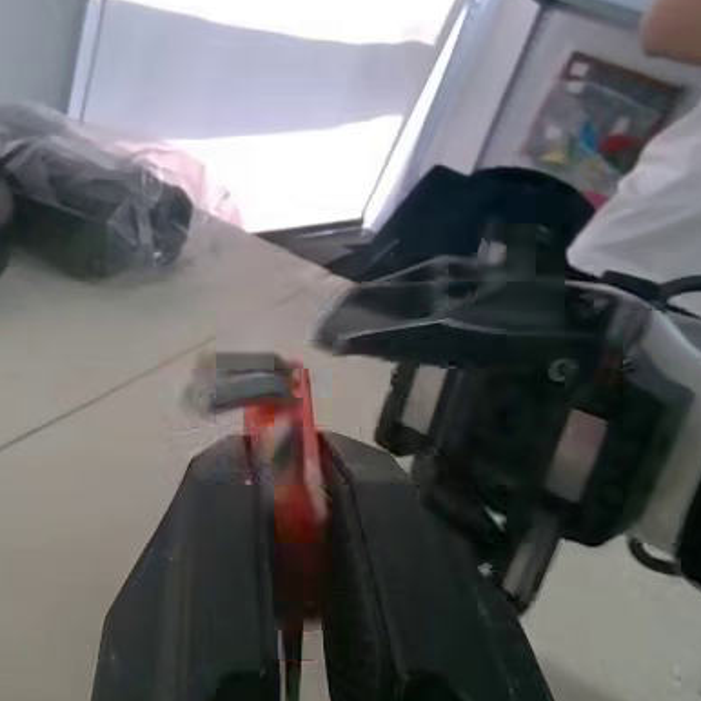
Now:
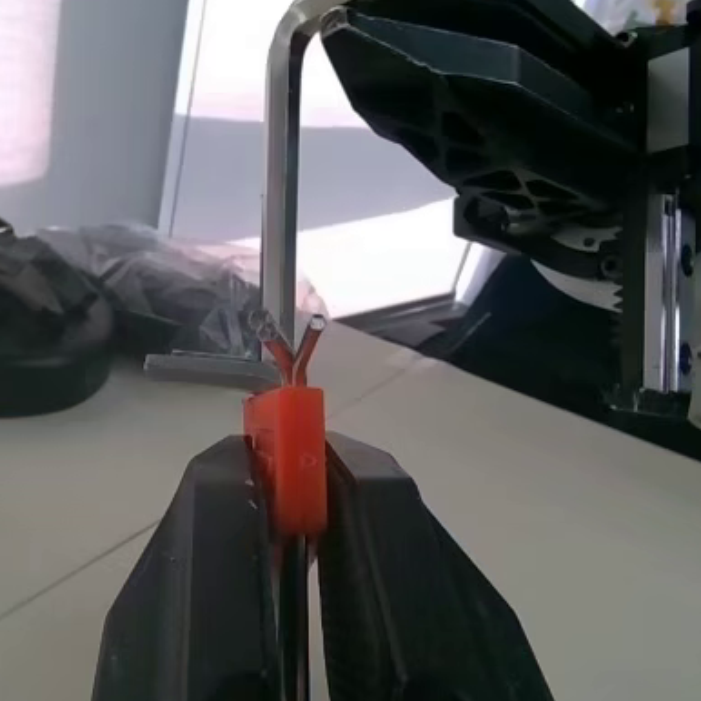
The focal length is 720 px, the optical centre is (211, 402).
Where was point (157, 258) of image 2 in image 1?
[64, 144]
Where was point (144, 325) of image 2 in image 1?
[47, 215]
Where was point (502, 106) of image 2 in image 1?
moved
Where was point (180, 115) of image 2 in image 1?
out of view
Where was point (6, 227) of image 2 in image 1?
out of view
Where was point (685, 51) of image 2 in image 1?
moved
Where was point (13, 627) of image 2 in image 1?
out of view
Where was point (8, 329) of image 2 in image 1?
out of view
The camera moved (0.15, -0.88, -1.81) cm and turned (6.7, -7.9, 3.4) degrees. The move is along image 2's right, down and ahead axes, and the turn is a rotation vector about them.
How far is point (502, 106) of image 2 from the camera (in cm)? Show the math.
Match in image 1: it moved, so can't triangulate
Estimated depth: about 11.3 cm
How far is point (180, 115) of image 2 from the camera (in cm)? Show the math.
Match in image 1: out of view, so can't triangulate
Estimated depth: about 109.5 cm
